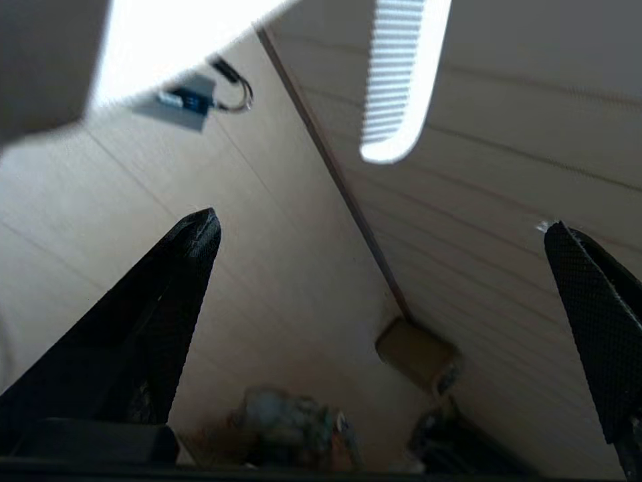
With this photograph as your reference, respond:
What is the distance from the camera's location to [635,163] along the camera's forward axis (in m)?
0.426

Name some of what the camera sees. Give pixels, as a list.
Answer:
- comb (402, 79)

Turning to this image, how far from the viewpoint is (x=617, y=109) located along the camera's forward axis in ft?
1.308

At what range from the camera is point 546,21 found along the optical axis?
1.283 ft

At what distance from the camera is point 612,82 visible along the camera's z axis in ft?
1.258

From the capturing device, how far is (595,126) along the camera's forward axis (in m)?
0.429

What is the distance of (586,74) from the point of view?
1.298 ft

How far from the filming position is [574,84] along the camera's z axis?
16.27 inches
